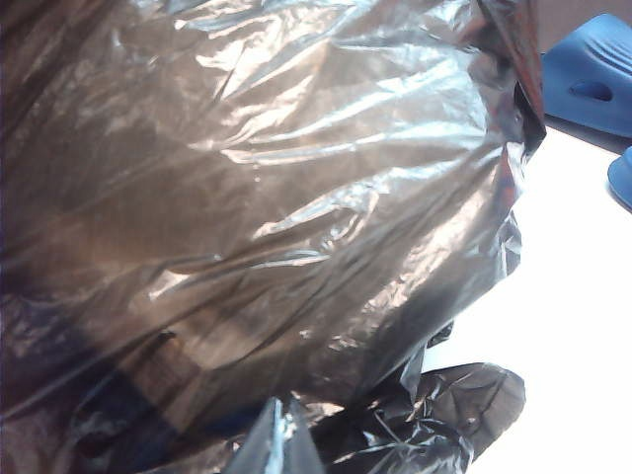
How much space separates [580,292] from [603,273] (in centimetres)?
2.7

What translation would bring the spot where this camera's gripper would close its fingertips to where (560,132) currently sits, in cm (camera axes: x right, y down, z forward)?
(23.8, -13.6, 33.8)

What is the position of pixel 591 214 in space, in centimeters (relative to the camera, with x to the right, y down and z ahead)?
(19.7, -1.5, 33.0)

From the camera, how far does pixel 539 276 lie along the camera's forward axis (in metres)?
0.280

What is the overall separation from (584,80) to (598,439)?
31.8 centimetres

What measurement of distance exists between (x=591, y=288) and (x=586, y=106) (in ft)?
0.693

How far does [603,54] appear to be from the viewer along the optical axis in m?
0.383

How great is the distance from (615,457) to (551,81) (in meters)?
0.338

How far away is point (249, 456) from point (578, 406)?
19.4 cm

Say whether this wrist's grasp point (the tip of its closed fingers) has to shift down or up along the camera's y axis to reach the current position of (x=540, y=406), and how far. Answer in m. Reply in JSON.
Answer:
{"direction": "down", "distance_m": 0.044}

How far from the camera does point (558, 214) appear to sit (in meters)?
0.331

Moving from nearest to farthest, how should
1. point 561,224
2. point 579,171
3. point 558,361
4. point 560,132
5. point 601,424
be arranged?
point 601,424 < point 558,361 < point 561,224 < point 579,171 < point 560,132

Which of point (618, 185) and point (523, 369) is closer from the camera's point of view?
point (523, 369)

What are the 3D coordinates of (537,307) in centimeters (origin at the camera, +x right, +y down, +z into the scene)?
(12.5, 4.2, 26.1)

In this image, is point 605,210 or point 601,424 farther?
point 605,210

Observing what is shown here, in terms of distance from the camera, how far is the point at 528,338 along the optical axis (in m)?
0.244

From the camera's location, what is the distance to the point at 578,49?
1.288 ft

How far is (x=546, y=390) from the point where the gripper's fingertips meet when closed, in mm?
176

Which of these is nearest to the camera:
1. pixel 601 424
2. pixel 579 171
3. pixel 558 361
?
pixel 601 424

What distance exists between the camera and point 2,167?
0.379 feet

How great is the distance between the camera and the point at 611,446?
7.76 inches

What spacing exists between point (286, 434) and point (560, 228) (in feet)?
0.965

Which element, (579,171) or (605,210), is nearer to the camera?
(605,210)

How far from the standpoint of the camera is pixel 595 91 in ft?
1.285

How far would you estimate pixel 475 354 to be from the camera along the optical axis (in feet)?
0.777

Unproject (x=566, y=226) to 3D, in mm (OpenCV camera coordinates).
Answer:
(173, -6, 319)
